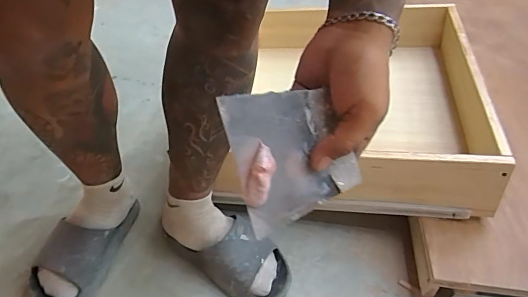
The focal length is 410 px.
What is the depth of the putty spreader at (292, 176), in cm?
32.1
